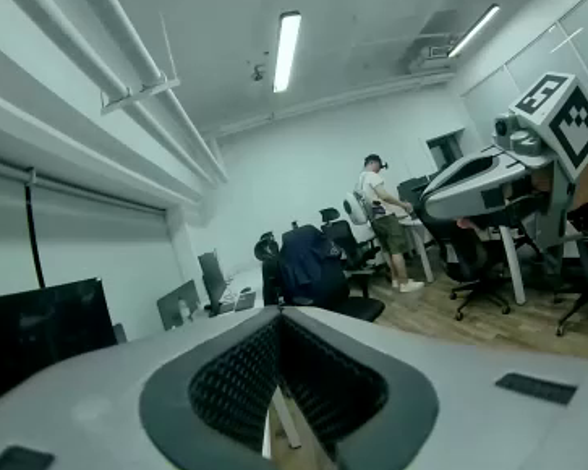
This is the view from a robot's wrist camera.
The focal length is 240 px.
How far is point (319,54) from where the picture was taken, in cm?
300.3cm
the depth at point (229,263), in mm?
3503mm
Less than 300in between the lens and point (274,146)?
yep
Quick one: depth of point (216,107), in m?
3.322m
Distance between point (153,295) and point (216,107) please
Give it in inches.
114.9in
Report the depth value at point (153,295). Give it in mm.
1775mm
